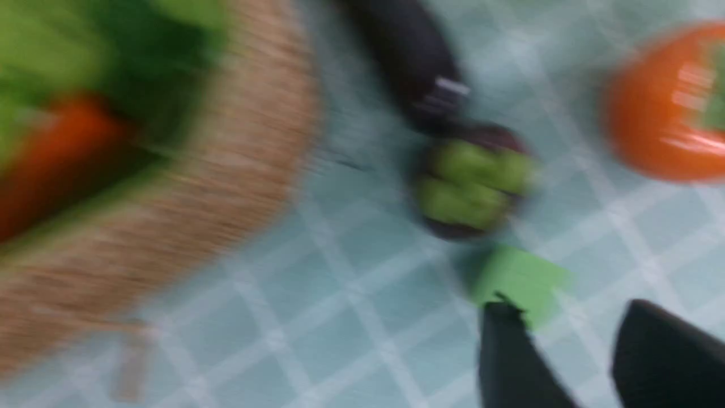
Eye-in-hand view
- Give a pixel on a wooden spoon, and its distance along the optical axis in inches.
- Wooden spoon not visible
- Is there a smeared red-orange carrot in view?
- Yes
